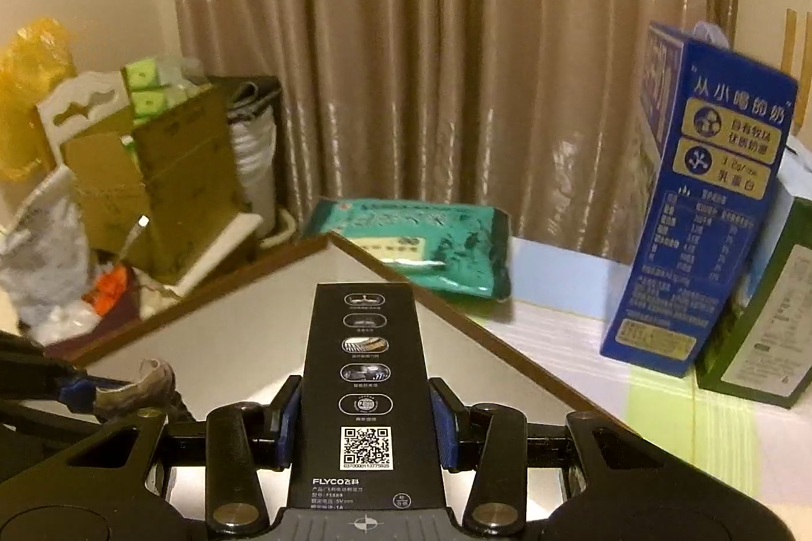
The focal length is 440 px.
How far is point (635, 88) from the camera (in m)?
0.946
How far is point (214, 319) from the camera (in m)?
0.284
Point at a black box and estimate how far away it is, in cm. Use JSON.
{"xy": [367, 393], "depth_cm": 12.0}
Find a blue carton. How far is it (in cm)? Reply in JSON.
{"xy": [703, 202], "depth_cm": 23.7}
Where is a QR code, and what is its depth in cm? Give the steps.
Pixel: (366, 447)
Endpoints: (340, 448), (392, 448)
Size in pixels = 392 − 340 = 52 px
Physical size ≈ 1.3 cm
Depth = focal length × physical size ÷ size in pixels = 440 × 1.3 ÷ 52 = 11.0 cm
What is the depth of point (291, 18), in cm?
119.0
